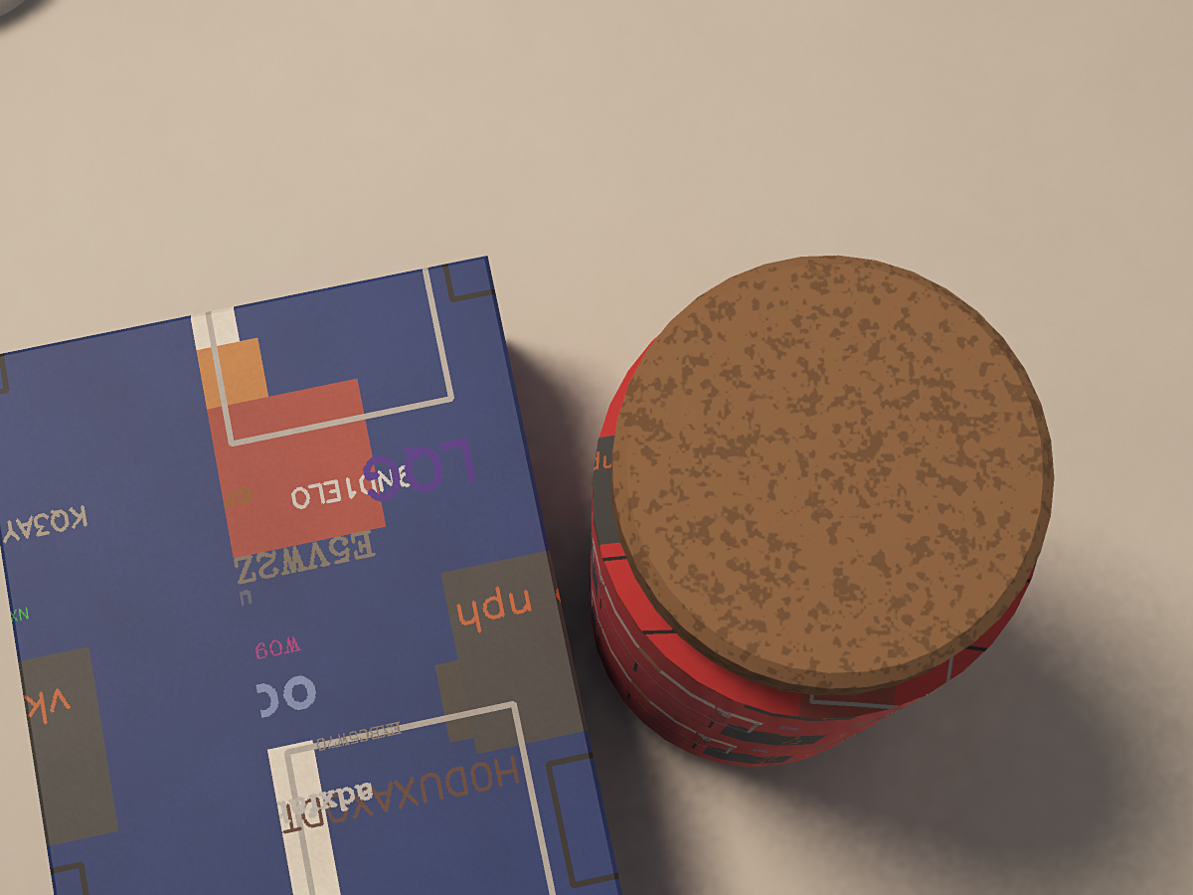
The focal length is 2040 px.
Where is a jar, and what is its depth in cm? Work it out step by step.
Position in the image: (811, 507)
Endpoints: (692, 301), (916, 700)
Size in the image = sqrt((916 - 692)^2 + (700 - 301)^2) = 458 px
Physical size: about 6.9 cm
Distance = focal length * physical size / size in the image = 2040 * 6.9 / 458 = 30.7 cm
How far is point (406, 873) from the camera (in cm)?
37.1
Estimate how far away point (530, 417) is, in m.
0.451
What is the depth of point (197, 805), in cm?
37.4
